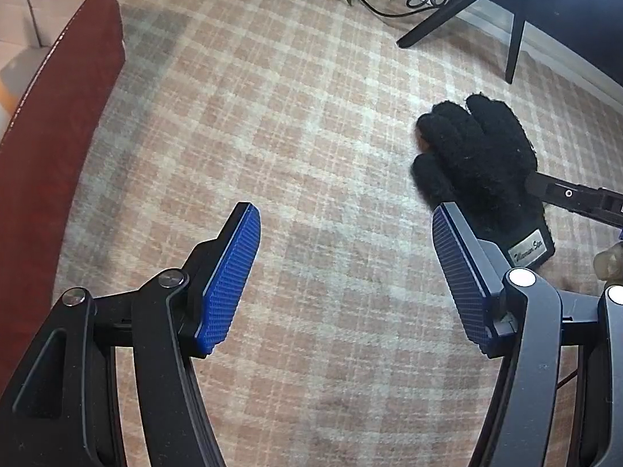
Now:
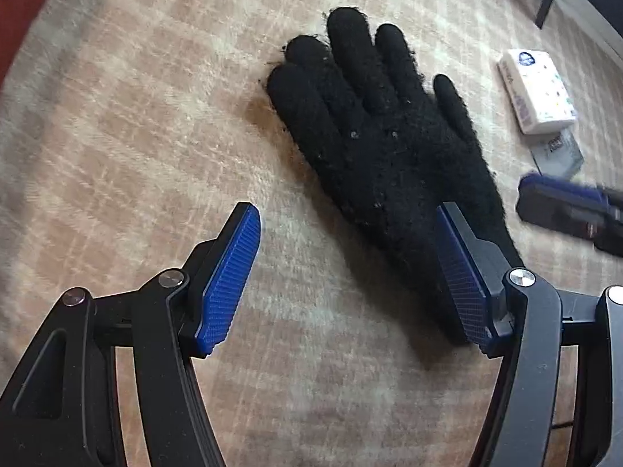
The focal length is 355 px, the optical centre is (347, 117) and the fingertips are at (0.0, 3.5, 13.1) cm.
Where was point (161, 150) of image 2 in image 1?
[207, 222]
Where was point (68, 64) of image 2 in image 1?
[130, 162]
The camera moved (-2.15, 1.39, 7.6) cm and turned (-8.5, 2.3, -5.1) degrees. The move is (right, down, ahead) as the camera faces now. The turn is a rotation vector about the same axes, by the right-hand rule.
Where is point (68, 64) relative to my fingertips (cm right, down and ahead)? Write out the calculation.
Match in image 1: (130, 162)
Lens distortion: too large to triangulate
Depth by eye ≈ 14.3 cm
Right of the camera ≈ -14.8 cm
Down from the camera ≈ -2.8 cm
From the fingertips = (right, down, depth) - fingertips = (-14.8, -2.8, 14.3) - (0.0, 3.5, 13.1) = (-14.8, -6.3, 1.2) cm
Would closing now pinch that exact spot? no
